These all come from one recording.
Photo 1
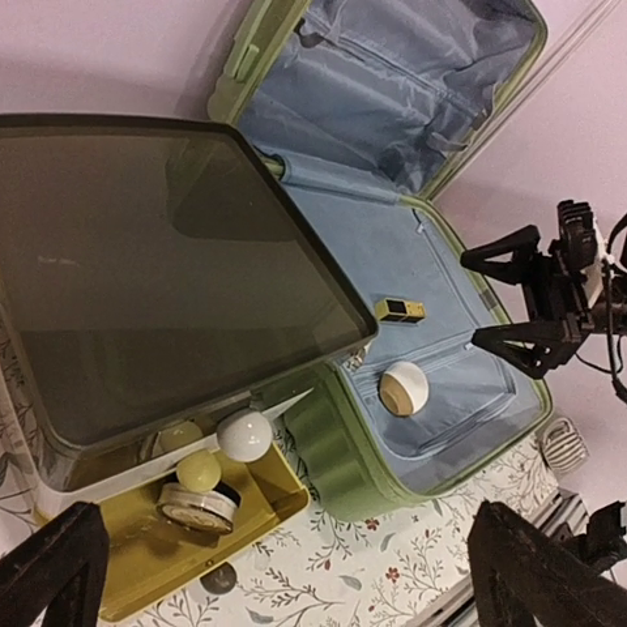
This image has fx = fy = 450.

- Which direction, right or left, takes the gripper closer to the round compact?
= left
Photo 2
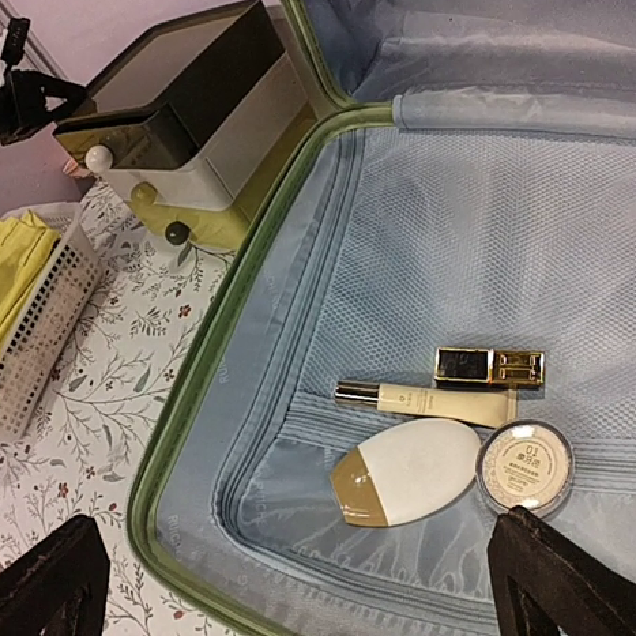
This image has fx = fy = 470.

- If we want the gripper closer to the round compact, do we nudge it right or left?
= right
